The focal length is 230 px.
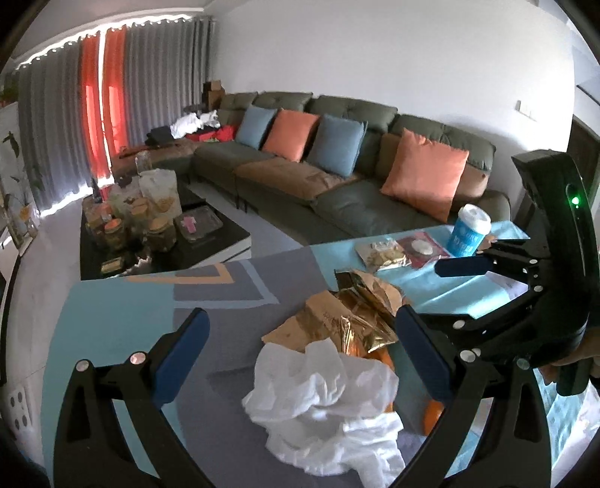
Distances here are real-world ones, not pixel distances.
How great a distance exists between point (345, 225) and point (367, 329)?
2.936 feet

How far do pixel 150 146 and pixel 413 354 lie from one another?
2984mm

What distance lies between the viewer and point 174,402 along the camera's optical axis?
0.405 feet

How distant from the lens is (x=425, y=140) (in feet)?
3.48

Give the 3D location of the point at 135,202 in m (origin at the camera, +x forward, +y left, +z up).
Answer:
(0.730, 0.659, 0.167)

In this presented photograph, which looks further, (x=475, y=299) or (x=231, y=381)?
(x=475, y=299)

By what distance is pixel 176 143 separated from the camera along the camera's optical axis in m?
2.08

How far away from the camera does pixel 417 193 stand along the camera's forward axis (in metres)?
1.11

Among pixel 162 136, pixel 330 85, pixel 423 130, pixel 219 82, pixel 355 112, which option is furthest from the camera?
pixel 219 82

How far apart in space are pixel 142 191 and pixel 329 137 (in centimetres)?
116.2

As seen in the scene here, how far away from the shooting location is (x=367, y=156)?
1.40m

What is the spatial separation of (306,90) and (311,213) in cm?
156.5

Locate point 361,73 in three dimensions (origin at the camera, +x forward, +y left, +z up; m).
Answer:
(1.494, -0.496, 1.431)

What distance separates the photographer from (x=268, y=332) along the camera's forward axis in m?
0.19

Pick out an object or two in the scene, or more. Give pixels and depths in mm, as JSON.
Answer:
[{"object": "crumpled white tissue", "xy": [323, 398], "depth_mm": 114}, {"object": "tabletop", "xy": [124, 319], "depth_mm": 170}]

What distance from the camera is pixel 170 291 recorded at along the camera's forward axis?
0.683ft

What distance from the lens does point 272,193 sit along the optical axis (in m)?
1.32

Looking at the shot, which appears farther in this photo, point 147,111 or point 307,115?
point 147,111
